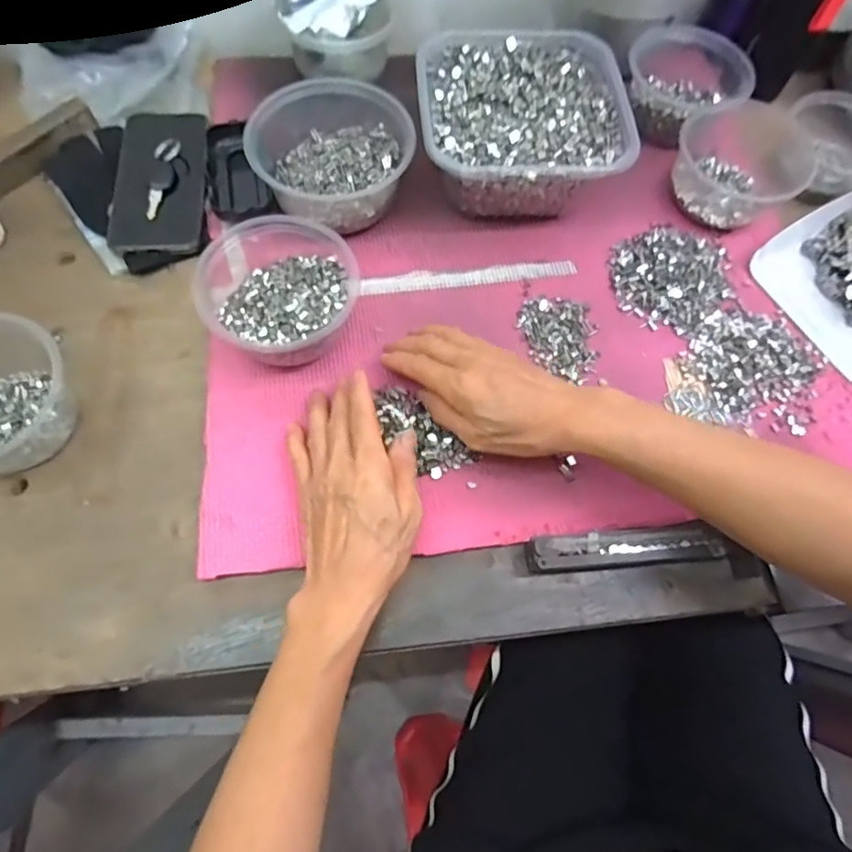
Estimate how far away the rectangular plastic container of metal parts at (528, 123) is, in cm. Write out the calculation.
Edge pixels: (421, 126), (636, 126)
Real size parallel to the image plane ≈ 19.6 cm
Size in pixels = 636 - 421 = 215 px
Focal length ≈ 540 px
Depth = focal length × real size / size in pixels = 540 × 19.6 / 215 = 49.2 cm
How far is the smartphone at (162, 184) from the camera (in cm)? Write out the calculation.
Edge pixels: (160, 114), (155, 250)
Real size parallel to the image plane ≈ 12.3 cm
Size in pixels = √((160 - 155)² + (250 - 114)²) = 136 px
Depth = focal length × real size / size in pixels = 540 × 12.3 / 136 = 48.8 cm
